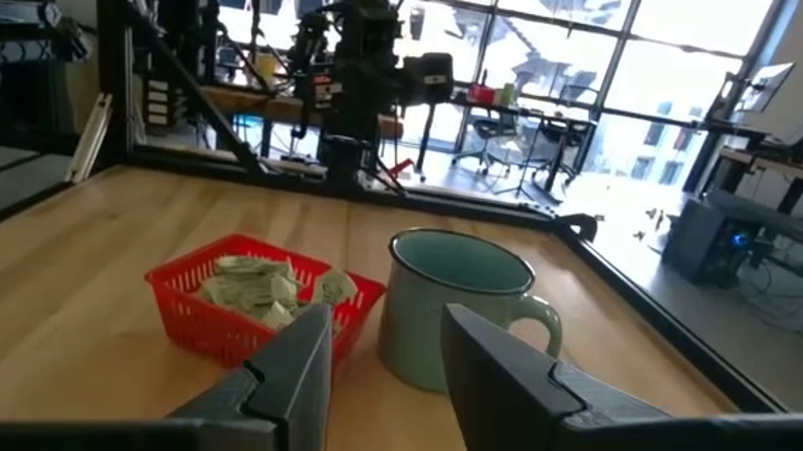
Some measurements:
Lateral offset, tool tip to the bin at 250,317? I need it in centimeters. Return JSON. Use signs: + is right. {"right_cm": -8.1}
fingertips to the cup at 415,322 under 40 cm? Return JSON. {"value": true}
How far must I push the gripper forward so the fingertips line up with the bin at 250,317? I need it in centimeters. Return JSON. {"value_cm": 18.4}
